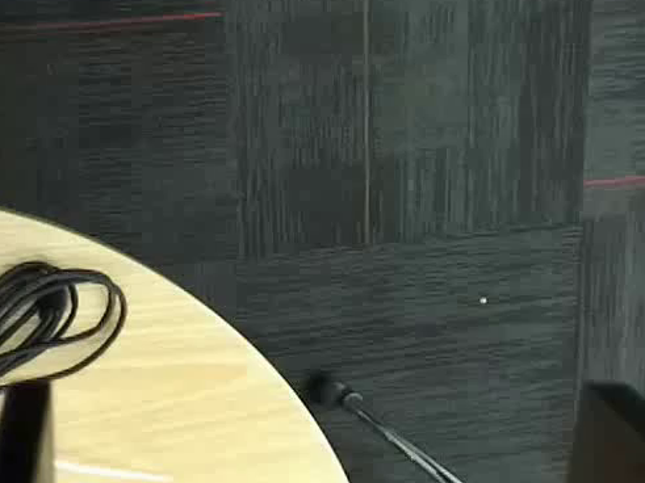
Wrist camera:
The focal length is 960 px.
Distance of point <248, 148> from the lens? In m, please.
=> ~1.58 m
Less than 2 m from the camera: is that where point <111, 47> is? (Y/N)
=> Y
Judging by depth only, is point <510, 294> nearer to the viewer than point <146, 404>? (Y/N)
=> N
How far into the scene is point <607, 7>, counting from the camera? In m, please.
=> ~1.78 m
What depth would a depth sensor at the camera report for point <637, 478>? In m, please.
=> ~0.15 m
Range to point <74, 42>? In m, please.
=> ~1.44 m
